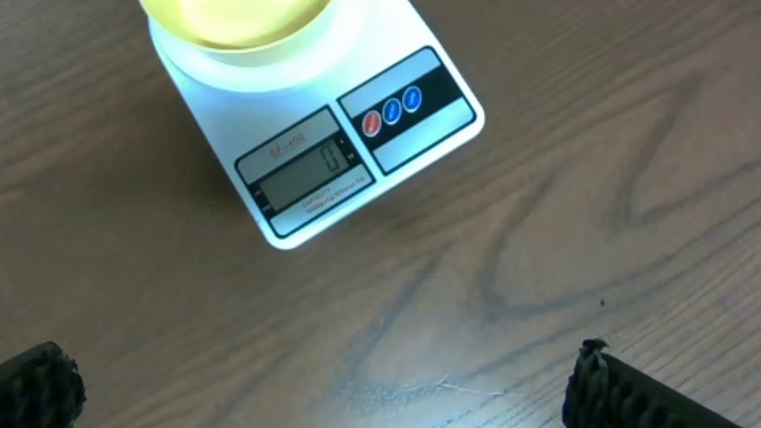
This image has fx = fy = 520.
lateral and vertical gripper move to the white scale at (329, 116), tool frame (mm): right 1; down 22
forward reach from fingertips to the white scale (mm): 234
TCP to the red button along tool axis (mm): 232
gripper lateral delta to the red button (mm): right 27
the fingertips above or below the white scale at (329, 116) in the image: below
